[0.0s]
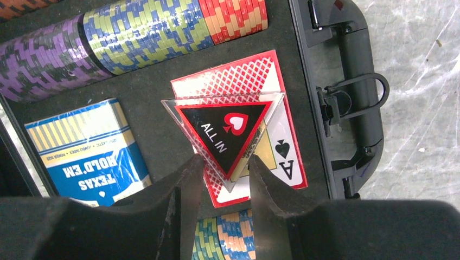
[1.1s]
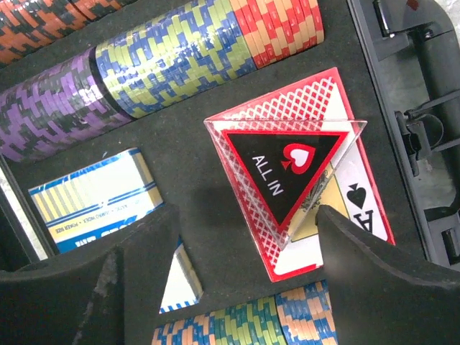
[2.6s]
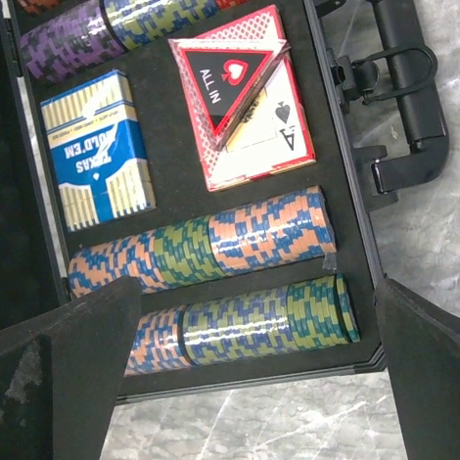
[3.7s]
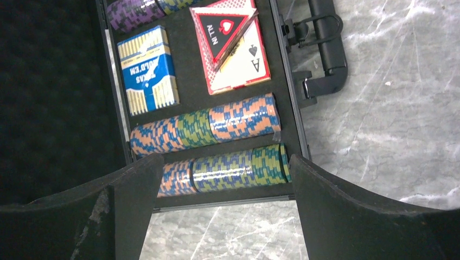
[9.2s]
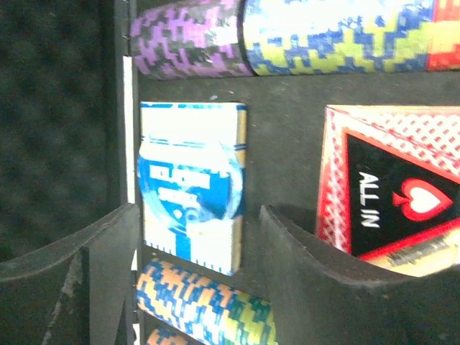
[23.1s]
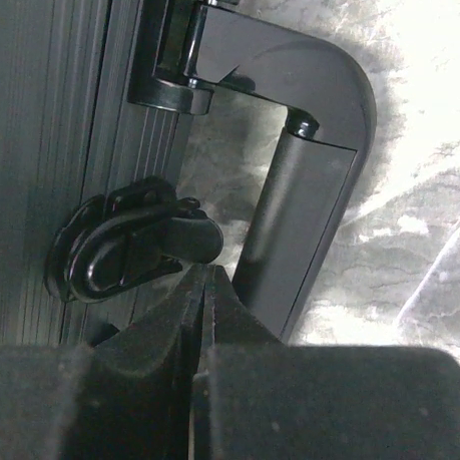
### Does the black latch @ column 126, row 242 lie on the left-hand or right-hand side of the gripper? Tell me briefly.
Easy: left.

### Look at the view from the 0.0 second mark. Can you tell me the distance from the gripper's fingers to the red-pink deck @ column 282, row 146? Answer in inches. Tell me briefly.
The gap is 1.5 in.

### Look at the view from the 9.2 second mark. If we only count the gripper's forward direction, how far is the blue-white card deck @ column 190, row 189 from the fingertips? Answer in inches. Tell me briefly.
Something like 0.8 in.

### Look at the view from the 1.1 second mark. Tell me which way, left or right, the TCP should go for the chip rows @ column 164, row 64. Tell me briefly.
Left, no doubt.

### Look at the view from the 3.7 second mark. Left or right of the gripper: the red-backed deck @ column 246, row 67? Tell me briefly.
Hmm, right.

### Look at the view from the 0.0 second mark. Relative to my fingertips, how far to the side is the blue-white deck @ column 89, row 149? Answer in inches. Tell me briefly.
About 3.6 in left.

